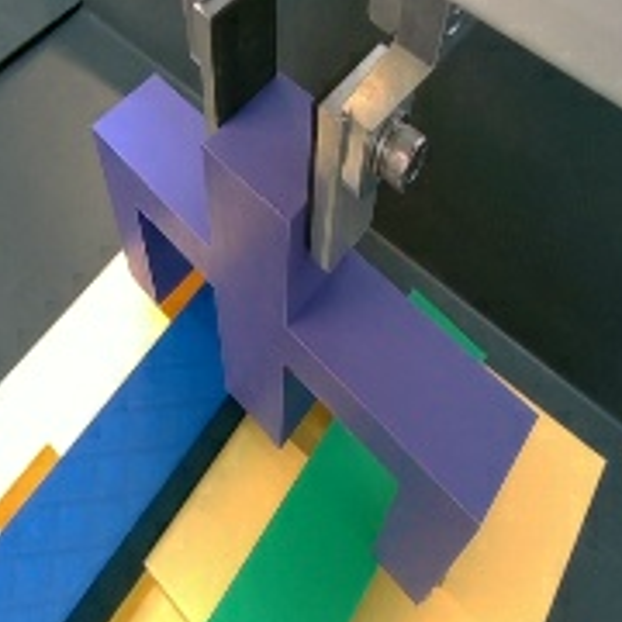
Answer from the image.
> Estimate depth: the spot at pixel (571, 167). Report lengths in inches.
10.2 inches
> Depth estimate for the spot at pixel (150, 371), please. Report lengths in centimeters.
21.8 centimeters
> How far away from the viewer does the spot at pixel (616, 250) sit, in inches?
10.5 inches
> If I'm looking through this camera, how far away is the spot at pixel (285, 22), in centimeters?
32.5 centimeters
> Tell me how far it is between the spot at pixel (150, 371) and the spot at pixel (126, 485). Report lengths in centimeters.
3.7 centimeters
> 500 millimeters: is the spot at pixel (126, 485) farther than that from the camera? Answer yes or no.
No
